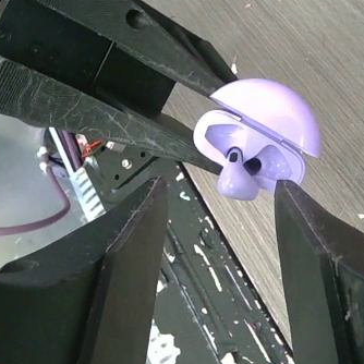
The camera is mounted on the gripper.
What advance is still needed to bring the fingertips level with the earbud at pixel (241, 180) in mm? Reply in plain English.

11 mm ahead.

How far apart sideways are the gripper tips and the earbud at pixel (241, 180), and in what direction in mm? Reply in plain English.

Around 8 mm to the right.

